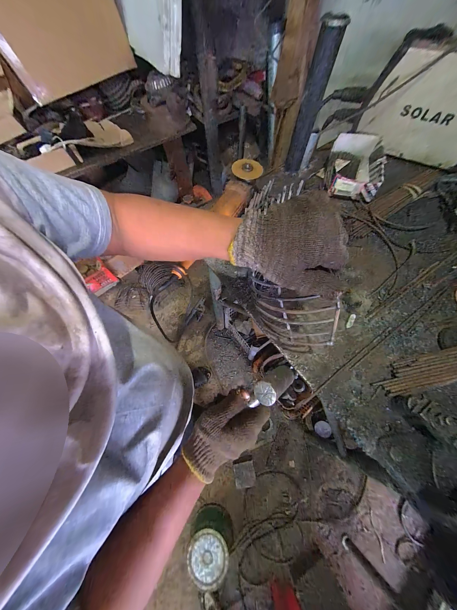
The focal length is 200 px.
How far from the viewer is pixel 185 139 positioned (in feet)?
4.586

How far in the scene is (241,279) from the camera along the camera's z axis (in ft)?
1.585

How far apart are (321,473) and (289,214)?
4.307ft

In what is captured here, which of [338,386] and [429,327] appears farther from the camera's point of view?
[429,327]

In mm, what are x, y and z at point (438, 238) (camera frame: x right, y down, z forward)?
(558, -177, 523)

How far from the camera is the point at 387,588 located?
0.838 m

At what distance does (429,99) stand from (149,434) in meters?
0.999

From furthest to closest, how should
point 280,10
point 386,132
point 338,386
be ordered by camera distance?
point 280,10 > point 386,132 > point 338,386

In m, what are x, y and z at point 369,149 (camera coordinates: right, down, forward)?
(0.460, -0.504, 0.642)

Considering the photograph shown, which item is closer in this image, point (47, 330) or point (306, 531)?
point (47, 330)

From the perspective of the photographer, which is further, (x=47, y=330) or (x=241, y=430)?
(x=241, y=430)

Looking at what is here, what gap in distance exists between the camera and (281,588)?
33.32 inches

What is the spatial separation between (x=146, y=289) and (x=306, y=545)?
164.3 centimetres

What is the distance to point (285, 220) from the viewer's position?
0.230 meters

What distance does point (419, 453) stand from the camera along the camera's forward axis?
312 millimetres

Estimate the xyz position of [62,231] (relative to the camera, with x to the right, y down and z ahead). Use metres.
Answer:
(-0.182, -0.081, 0.217)

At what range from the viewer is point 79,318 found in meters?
0.191

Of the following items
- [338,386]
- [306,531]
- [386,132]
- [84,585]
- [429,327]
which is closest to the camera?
[84,585]

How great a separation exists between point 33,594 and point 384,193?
882mm

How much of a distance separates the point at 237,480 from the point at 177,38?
1.940m

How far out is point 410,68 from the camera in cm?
50.8

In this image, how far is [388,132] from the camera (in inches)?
24.13

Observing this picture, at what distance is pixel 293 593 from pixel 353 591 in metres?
0.254
